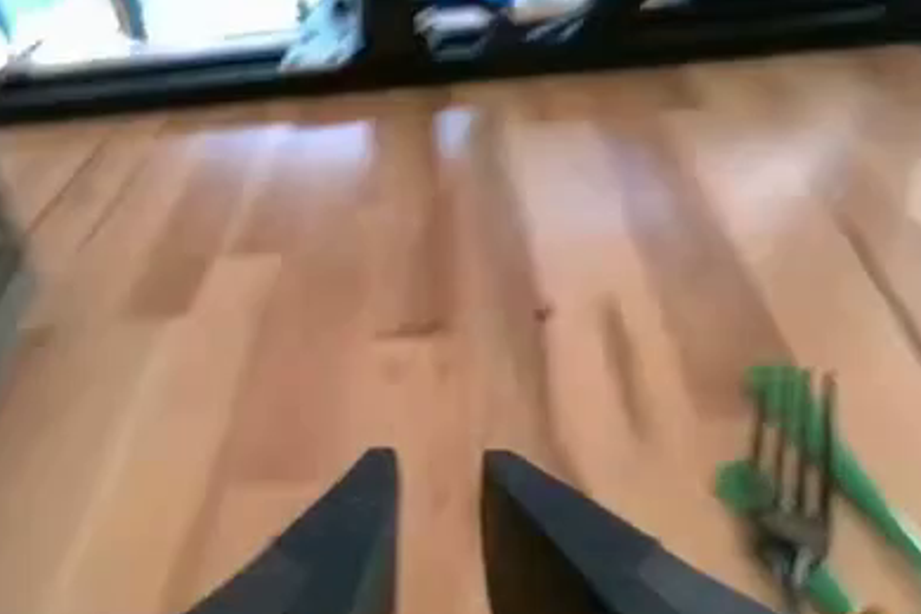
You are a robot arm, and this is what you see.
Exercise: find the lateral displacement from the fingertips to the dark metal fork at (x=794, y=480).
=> 13.1 centimeters right
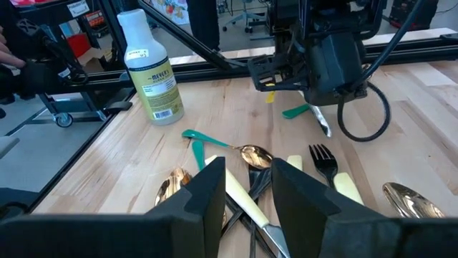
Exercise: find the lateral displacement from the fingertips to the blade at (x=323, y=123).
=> 13.6 centimeters right
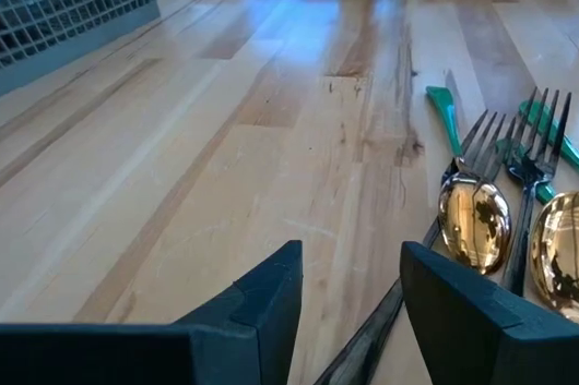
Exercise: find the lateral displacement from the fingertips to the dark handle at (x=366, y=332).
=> 1.1 centimeters right
